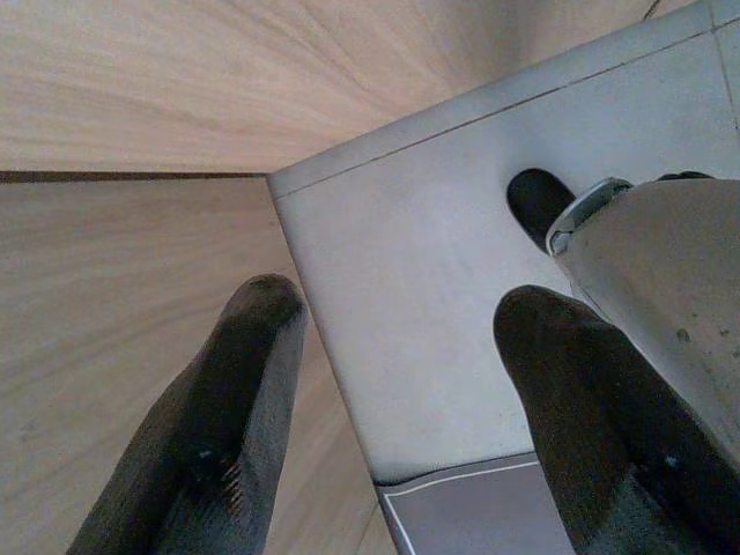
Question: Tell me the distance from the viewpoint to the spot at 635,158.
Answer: 57.4 centimetres

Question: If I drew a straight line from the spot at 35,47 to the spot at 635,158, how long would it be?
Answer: 59.9 centimetres

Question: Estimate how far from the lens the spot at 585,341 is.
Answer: 7.3 centimetres

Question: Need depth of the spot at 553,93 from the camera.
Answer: 58.0 centimetres

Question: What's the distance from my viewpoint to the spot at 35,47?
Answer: 20.0 centimetres

